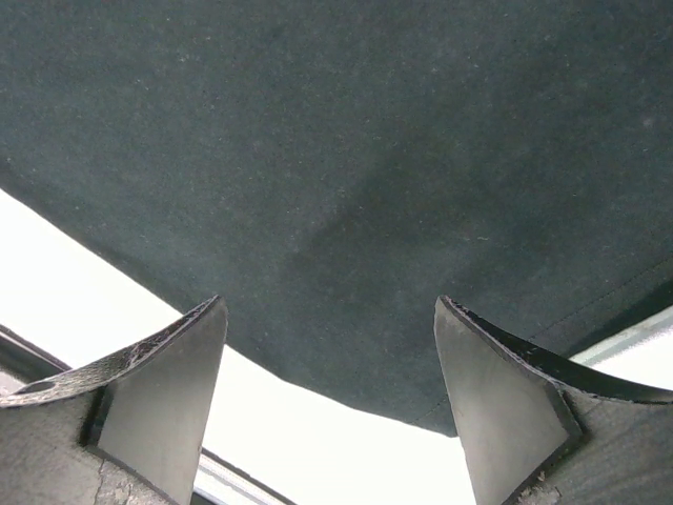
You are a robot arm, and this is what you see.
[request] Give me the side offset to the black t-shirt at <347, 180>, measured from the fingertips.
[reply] 0.007 m to the right
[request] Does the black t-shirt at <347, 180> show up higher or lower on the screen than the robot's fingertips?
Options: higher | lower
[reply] higher
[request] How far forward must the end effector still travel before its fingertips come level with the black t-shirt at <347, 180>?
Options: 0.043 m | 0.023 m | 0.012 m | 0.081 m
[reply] 0.043 m
